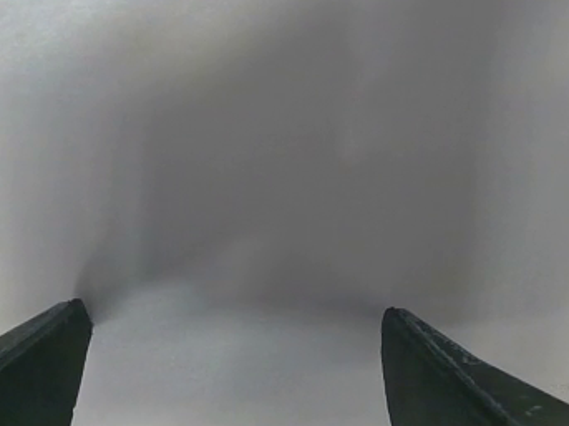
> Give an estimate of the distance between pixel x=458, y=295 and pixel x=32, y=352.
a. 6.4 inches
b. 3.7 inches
b
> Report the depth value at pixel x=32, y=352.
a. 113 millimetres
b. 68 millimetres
a
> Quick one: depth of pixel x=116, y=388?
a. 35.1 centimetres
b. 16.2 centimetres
b
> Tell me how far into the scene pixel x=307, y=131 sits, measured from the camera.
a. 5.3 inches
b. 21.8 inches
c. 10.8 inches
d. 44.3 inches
a
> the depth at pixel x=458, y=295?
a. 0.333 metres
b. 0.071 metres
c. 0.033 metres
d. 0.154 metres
d
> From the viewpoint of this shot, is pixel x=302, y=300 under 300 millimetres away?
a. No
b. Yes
b
